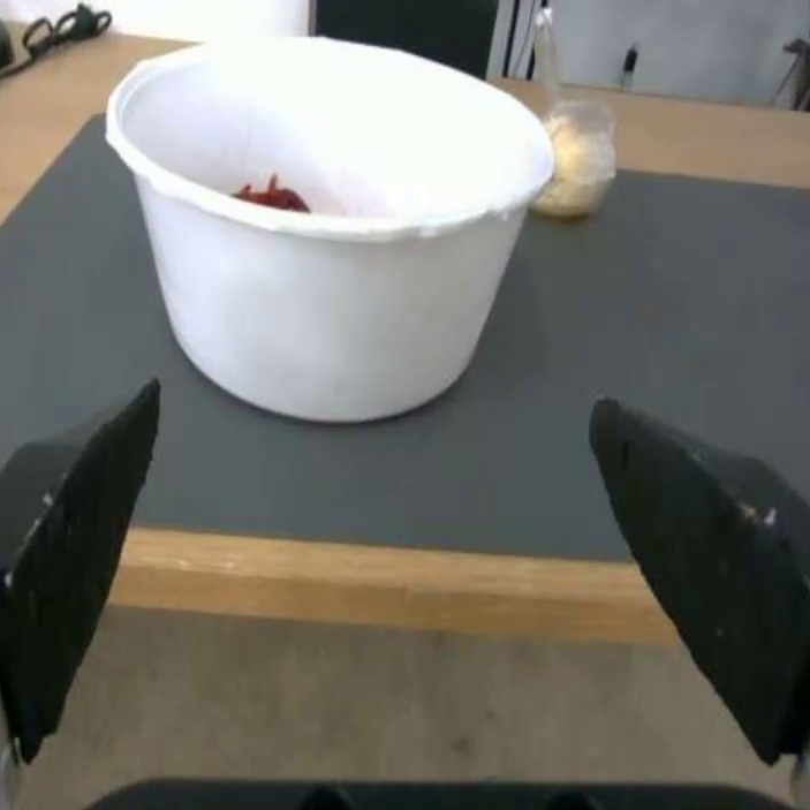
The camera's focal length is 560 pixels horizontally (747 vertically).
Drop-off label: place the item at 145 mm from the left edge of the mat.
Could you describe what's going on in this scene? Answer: A large white tub with something red inside sits on a dark grey mat on a wooden table. Behind it is a clear plastic bag holding something pale yellow, and two dark gripper fingers reach in from the left and right. A bare, brownish floor shows below the table's edge.
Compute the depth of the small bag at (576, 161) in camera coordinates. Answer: Roughly 44.0 cm
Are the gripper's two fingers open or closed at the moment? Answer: Open
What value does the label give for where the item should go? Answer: The label gives 145 mm.
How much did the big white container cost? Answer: I can't tell its price from the photo.
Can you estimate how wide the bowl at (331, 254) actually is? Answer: Roughly 19.3 cm
